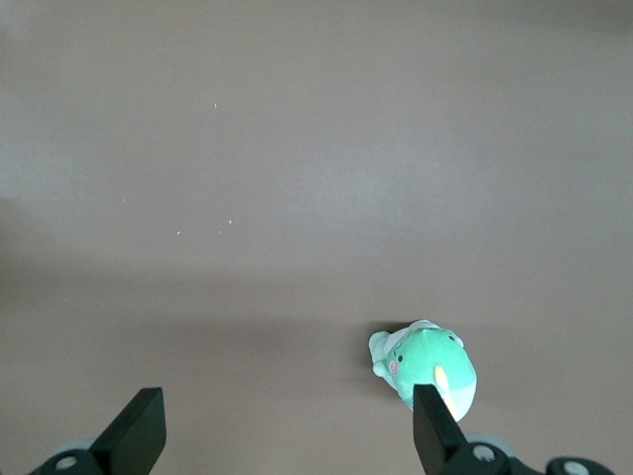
the point at (422, 367) vs the point at (491, 312) farther = point at (491, 312)
the point at (24, 134) vs the point at (468, 365) farther = point at (24, 134)
depth to the point at (86, 149) (centimetres) = 64.5
